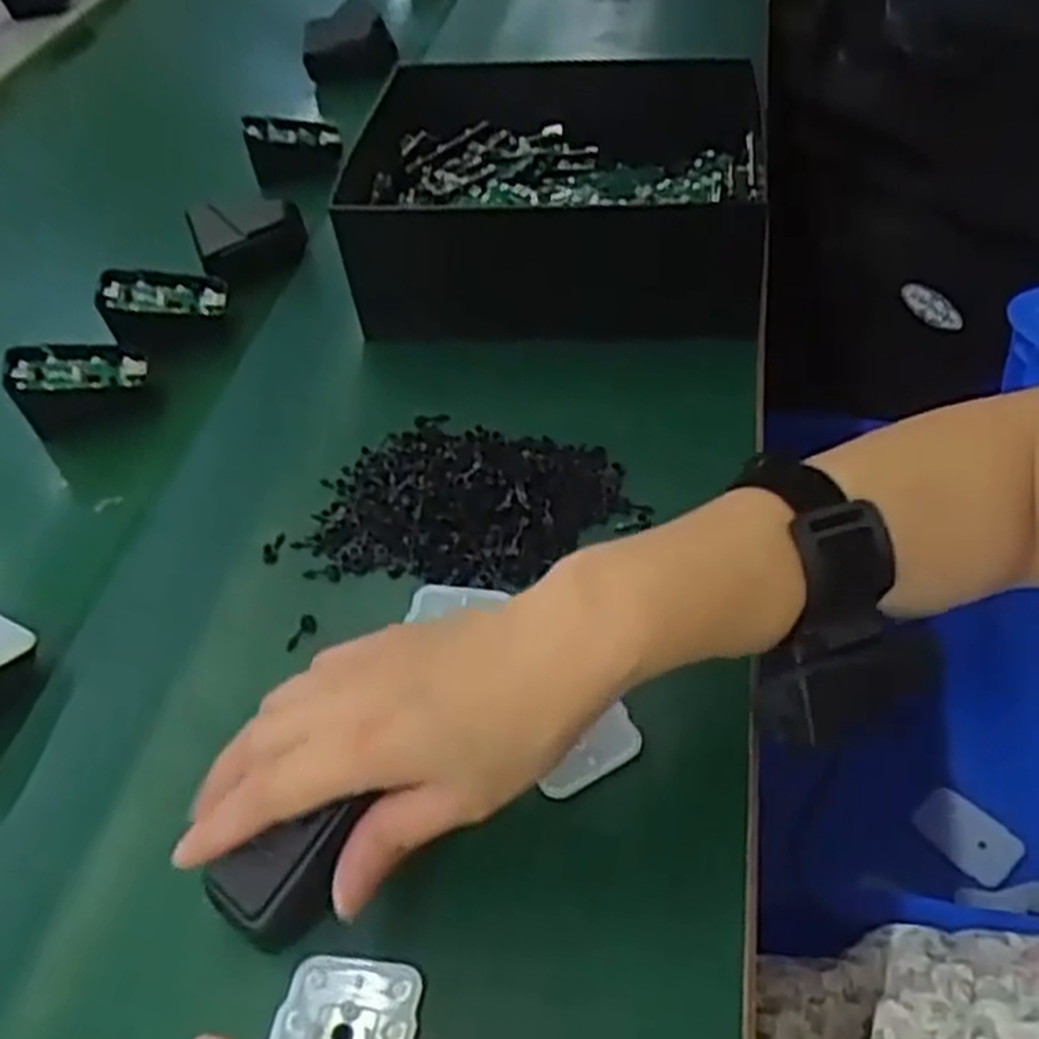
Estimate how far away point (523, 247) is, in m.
0.569
